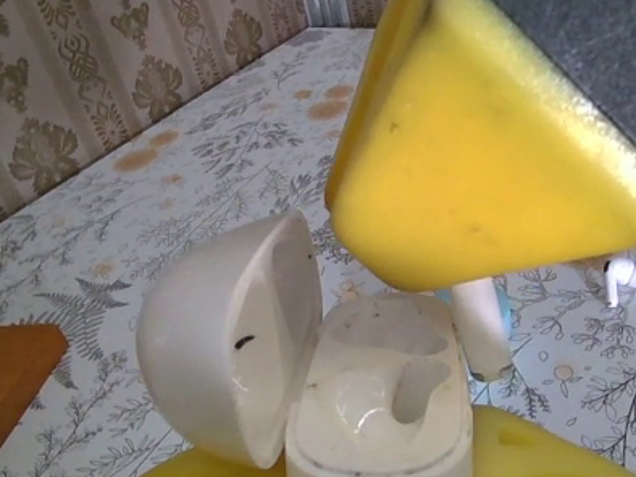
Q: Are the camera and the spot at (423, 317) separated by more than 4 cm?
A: yes
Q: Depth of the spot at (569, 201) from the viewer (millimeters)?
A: Roughly 59 mm.
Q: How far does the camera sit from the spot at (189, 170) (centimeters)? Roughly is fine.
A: Estimated at 55 cm.
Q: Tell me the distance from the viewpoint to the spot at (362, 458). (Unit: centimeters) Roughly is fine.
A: 6 cm from the camera.
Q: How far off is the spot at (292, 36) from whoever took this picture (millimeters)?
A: Maybe 822 mm.
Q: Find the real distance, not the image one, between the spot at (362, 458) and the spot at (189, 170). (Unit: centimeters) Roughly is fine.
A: Approximately 51 cm.
